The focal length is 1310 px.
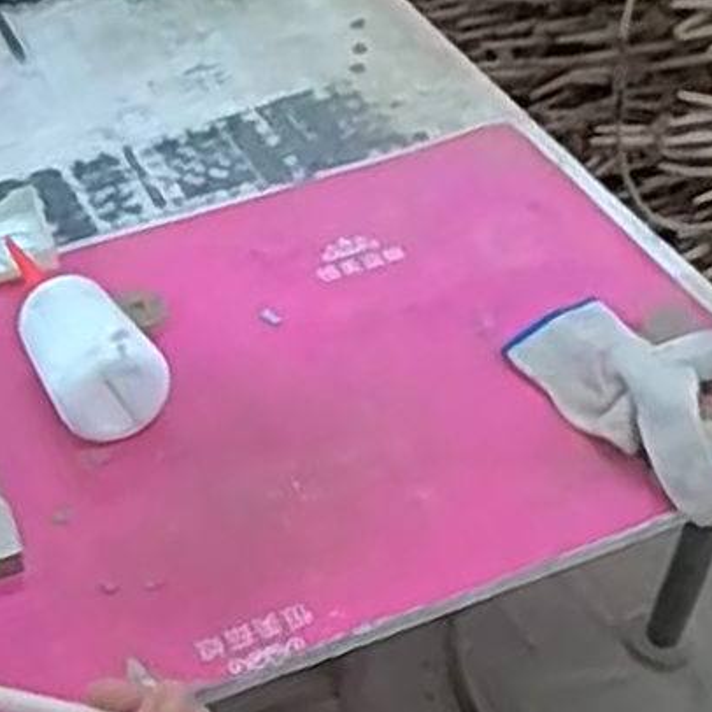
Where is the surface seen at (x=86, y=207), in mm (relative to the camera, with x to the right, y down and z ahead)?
(-181, -99, 879)

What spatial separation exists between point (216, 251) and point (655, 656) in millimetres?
722

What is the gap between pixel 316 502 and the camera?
0.69 m

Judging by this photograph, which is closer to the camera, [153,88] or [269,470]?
[269,470]

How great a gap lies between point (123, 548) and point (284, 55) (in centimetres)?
48.5

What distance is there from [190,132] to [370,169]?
0.447 ft

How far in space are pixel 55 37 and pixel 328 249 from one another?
0.35m

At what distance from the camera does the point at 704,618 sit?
1.37m

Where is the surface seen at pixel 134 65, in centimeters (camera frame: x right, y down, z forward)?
(-16.9, -22.0, 100.4)

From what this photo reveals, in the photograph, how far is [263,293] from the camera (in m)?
0.81

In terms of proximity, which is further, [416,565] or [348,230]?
[348,230]

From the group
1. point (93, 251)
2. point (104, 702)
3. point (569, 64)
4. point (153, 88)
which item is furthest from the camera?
point (569, 64)

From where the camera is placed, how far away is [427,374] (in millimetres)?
765

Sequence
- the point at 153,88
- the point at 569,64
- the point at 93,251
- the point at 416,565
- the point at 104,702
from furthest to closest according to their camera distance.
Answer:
the point at 569,64
the point at 153,88
the point at 93,251
the point at 416,565
the point at 104,702

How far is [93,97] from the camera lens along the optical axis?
0.98m

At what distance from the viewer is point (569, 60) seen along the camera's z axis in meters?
1.57

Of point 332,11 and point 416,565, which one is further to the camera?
point 332,11

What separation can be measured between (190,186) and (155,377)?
0.766 feet

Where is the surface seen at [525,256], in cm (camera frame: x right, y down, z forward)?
(10.4, -6.1, 83.2)

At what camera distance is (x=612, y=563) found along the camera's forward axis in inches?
54.04

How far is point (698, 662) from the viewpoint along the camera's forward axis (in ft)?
4.38

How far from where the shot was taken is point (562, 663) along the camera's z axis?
127.6cm

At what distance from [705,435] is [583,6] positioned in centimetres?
102.0
